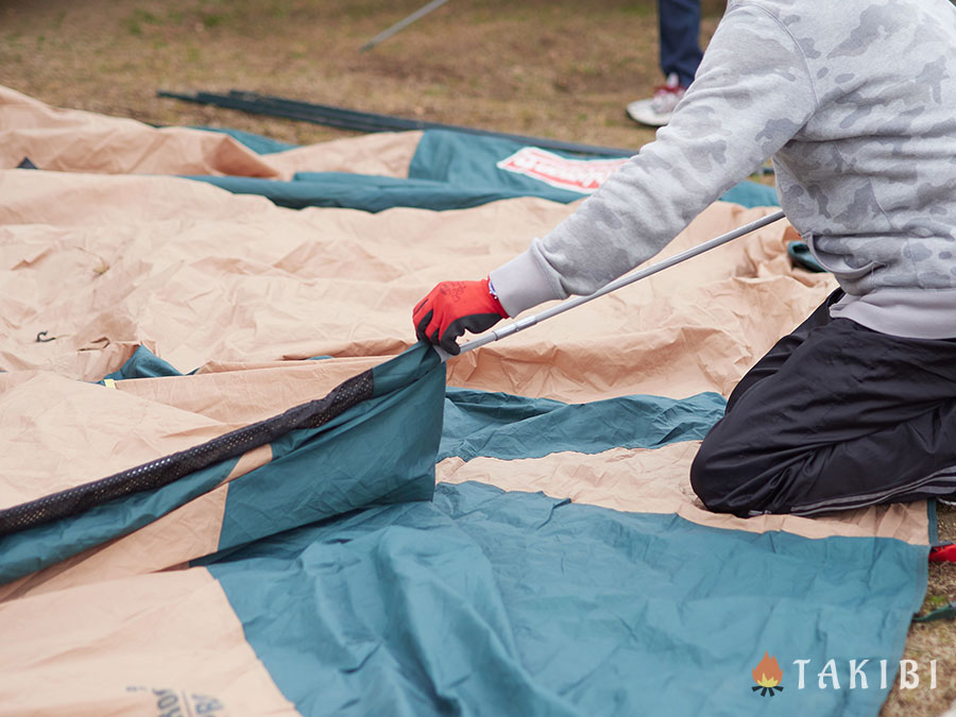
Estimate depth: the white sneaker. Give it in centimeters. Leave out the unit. 415
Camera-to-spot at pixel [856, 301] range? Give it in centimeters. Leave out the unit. 216
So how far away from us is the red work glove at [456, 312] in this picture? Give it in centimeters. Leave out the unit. 206
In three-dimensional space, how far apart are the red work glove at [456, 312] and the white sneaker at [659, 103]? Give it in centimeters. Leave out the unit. 227
